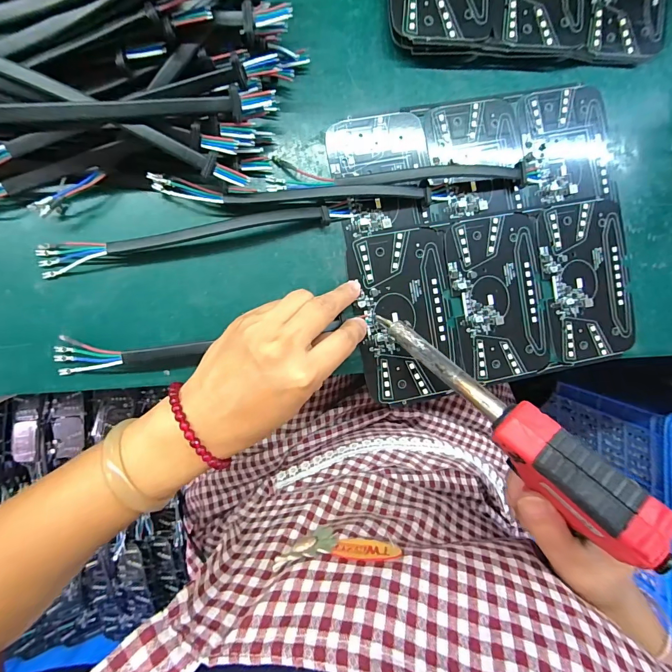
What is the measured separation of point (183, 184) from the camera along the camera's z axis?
0.241 m

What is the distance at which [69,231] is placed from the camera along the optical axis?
0.250 metres

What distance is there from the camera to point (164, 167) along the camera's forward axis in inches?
9.21

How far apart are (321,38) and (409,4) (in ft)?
0.222

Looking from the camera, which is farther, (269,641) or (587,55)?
(587,55)

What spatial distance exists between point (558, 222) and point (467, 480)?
9.55 inches

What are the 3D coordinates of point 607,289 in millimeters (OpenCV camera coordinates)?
(228, -41, 302)

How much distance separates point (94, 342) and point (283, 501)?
187 millimetres

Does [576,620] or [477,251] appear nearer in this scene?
[576,620]

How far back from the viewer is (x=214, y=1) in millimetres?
199

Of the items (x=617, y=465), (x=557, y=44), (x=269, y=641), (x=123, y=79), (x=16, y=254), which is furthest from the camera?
(x=617, y=465)

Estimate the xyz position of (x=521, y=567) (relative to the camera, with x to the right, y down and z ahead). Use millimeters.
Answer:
(111, 137, 225)

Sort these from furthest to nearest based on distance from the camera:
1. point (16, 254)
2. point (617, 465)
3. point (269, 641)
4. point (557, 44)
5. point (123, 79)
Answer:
1. point (617, 465)
2. point (557, 44)
3. point (16, 254)
4. point (123, 79)
5. point (269, 641)

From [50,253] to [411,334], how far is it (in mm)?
253

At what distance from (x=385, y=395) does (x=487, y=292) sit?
0.117 metres

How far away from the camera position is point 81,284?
247 millimetres

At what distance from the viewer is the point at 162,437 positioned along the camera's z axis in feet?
0.719

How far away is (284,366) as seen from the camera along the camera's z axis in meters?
0.199

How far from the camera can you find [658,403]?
0.947 m

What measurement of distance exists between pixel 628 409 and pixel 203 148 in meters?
0.918

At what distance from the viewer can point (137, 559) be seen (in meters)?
0.743

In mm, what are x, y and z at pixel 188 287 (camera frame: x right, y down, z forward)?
(-107, -36, 256)
